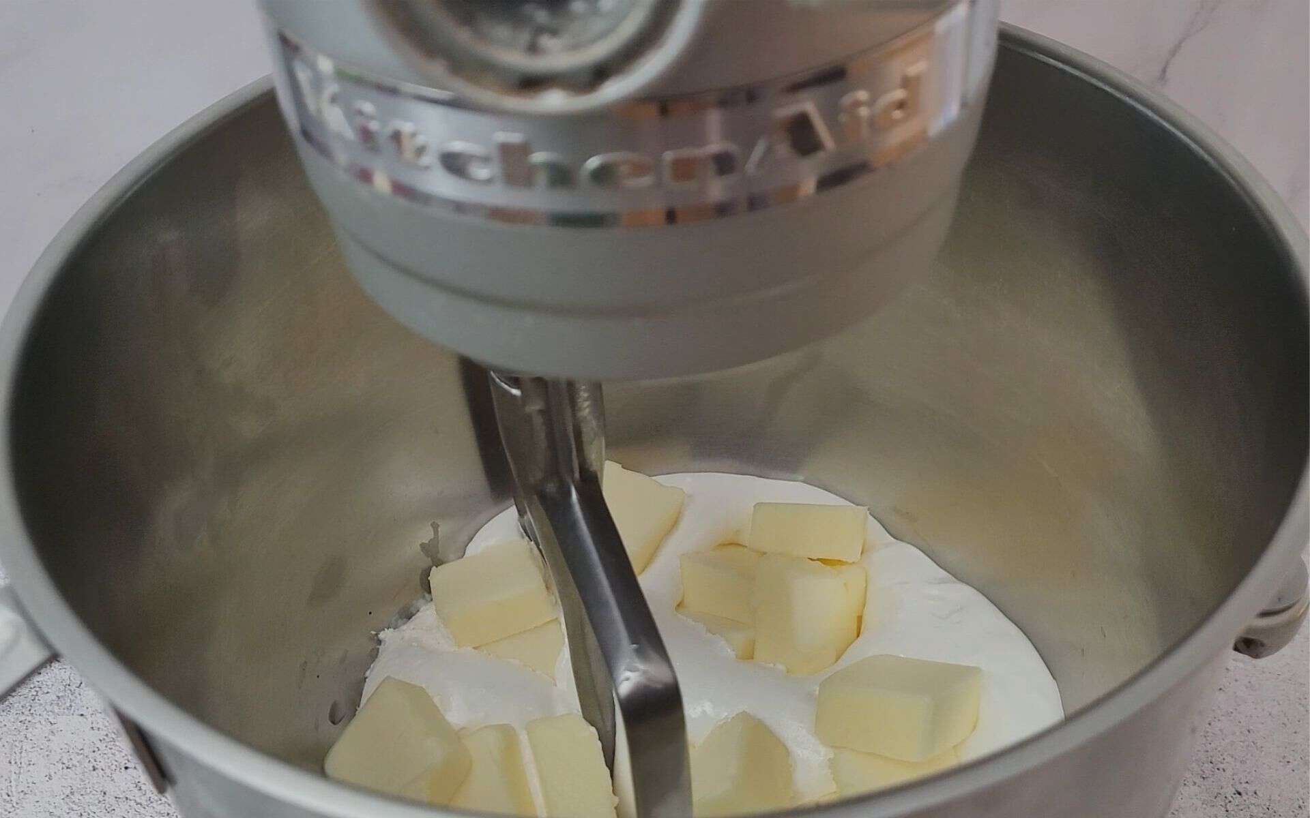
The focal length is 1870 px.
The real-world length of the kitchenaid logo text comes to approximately 0.080 metres.
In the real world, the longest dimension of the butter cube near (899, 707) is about 0.034 metres.
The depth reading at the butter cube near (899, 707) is 0.382 metres.
